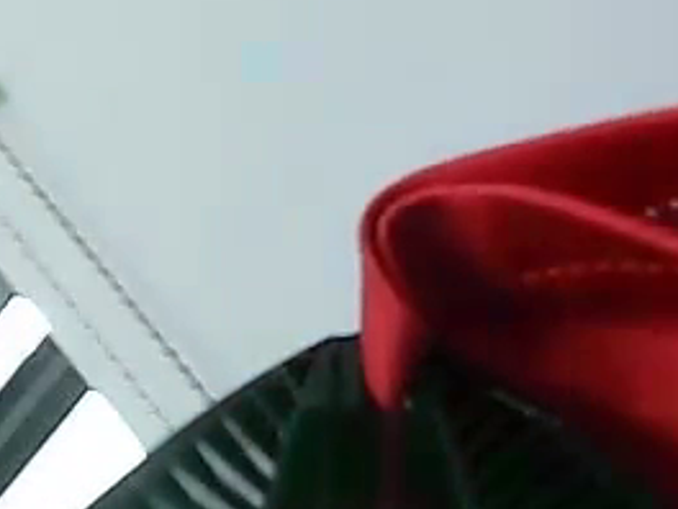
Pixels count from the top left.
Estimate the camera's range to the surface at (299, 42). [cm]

The z-distance from the camera to the surface at (299, 42) is 61.2 cm.

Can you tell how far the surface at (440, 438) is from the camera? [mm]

Relative to the camera, the surface at (440, 438) sits at a depth of 116 mm.

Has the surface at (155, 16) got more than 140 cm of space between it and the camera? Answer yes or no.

no

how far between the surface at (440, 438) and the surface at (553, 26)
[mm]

Straight-line distance, the surface at (440, 438) to the surface at (553, 26): 440 mm.

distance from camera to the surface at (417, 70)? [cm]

The surface at (417, 70) has a depth from the camera of 57.3 cm.

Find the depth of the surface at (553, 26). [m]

Measured from the camera, the surface at (553, 26) is 0.528 m away.

